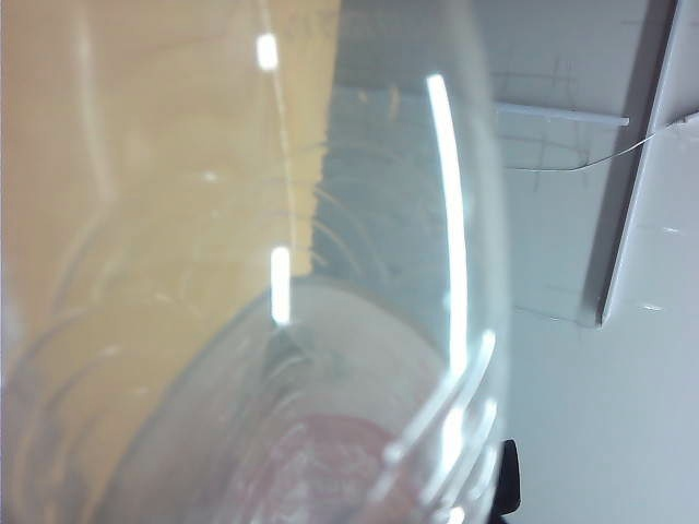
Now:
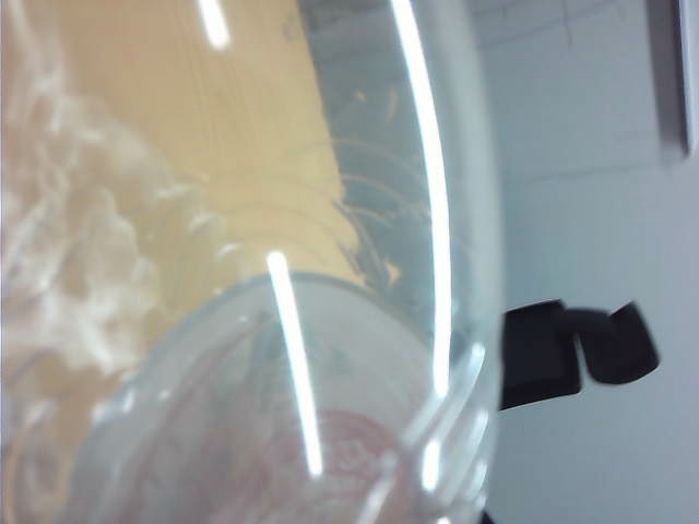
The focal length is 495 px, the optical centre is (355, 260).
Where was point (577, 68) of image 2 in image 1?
[534, 214]
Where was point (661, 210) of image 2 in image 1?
[564, 364]
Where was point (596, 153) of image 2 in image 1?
[526, 293]
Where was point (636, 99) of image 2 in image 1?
[573, 261]
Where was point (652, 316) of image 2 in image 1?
[527, 458]
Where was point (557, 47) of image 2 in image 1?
[524, 190]
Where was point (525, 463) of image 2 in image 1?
out of view
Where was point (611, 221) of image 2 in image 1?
[519, 358]
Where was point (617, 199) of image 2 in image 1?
[530, 340]
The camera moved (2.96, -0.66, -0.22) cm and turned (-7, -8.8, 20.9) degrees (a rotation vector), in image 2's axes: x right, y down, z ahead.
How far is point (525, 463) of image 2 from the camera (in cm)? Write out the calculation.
Same point in image 1: out of view, so can't triangulate
Depth ≈ 190.4 cm
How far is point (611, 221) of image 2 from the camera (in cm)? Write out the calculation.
Same point in image 1: (519, 358)
Lens distortion: small
With the camera's turn undone = (519, 358) rotated by (7, 8.8, -20.9) degrees = (620, 219)
Parallax in x = 620 - 611 = 9 px, too small to triangulate
Depth ≈ 155.4 cm
